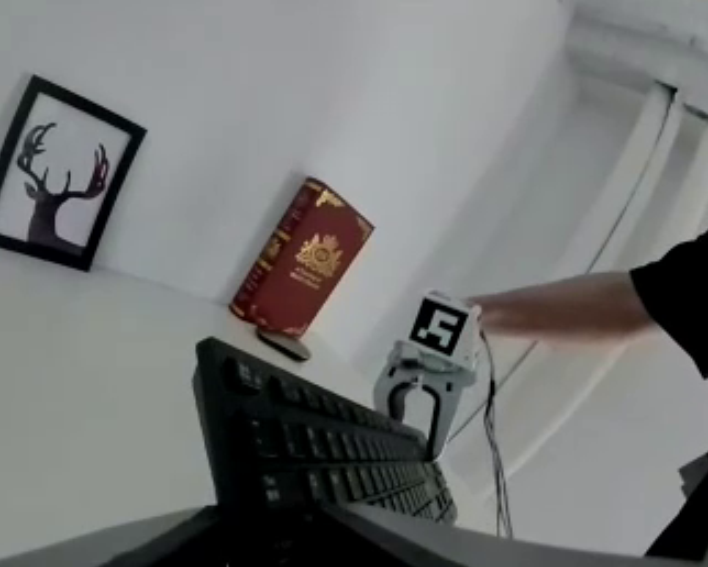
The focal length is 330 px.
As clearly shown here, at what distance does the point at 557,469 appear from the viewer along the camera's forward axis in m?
0.774

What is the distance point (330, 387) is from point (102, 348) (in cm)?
36.6

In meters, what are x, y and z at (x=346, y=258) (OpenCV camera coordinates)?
(-0.014, -0.050, 0.664)

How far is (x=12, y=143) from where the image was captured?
239mm

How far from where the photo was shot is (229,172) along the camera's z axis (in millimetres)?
472

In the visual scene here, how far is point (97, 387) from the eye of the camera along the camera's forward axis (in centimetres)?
20.3

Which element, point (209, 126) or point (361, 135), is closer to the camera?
point (209, 126)

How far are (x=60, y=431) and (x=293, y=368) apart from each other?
14.79 inches

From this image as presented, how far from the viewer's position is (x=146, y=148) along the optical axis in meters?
0.371

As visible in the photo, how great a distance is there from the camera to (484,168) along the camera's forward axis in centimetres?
95.0

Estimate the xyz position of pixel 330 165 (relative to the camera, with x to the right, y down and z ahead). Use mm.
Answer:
(-36, -211, 595)

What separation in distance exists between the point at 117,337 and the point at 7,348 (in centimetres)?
11.7

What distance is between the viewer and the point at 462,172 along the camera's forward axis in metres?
0.883

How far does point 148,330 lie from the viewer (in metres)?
0.329

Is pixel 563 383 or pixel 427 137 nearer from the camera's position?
pixel 427 137

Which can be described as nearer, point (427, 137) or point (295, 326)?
point (295, 326)

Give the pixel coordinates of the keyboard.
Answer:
[315,438]

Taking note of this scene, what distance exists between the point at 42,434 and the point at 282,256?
44.9 cm
